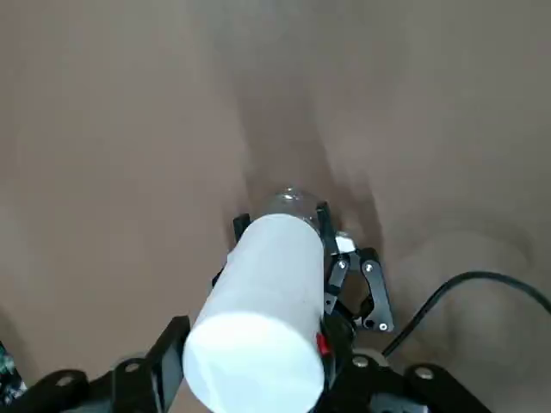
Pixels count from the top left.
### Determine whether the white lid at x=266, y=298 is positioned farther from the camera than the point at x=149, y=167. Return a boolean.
False

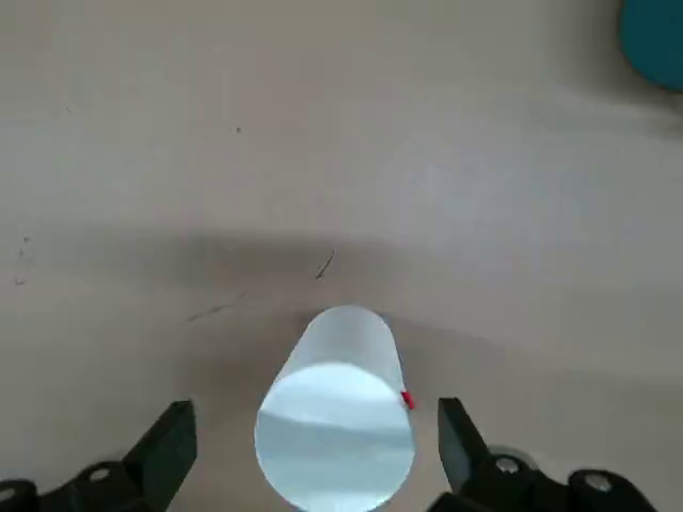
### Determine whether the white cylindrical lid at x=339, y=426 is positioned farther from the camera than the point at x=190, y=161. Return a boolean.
False

